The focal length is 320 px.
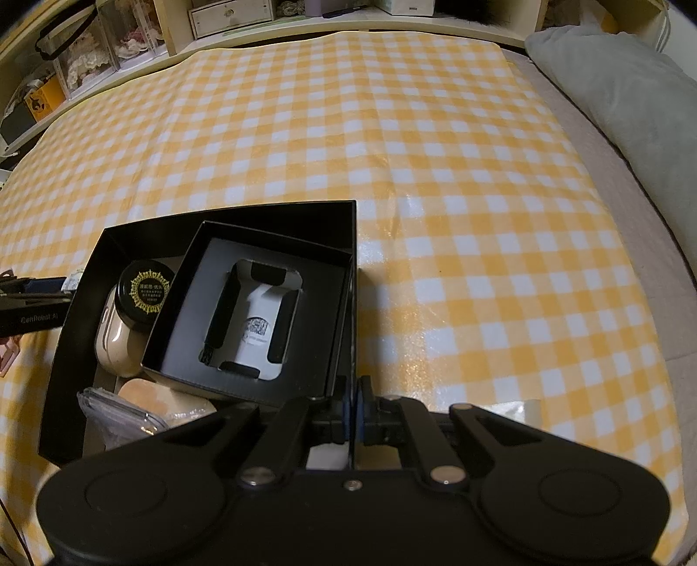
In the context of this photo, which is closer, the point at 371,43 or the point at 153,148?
the point at 153,148

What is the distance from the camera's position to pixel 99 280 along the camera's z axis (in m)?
0.19

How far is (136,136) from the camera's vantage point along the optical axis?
32.8cm

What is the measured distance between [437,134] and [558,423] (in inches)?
11.45

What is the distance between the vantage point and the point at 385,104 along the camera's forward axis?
12.63 inches

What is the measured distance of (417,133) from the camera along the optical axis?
0.987 feet

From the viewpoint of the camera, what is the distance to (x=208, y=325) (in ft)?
0.55

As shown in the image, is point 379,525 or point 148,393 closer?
point 379,525

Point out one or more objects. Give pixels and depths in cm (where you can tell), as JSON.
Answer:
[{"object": "black round jar", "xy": [146, 288], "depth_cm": 18.3}, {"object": "smaller black box", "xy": [323, 314], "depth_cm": 18.2}, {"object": "clear packet", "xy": [118, 414]}, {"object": "beige case", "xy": [113, 344], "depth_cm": 17.3}, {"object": "large black box", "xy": [227, 227], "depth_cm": 18.3}, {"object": "grey cushion", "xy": [619, 109]}]

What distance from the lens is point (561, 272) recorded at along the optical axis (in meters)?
0.23

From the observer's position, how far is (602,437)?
0.17 meters

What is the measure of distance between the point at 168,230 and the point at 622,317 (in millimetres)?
369

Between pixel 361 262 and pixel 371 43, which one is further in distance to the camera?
pixel 371 43

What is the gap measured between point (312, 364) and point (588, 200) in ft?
1.04

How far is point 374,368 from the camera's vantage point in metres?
0.20

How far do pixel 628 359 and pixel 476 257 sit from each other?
6.35 inches

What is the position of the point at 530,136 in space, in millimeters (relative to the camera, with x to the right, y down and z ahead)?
(209, -197, 308)

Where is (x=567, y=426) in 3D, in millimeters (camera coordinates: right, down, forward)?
(146, 85, 176)
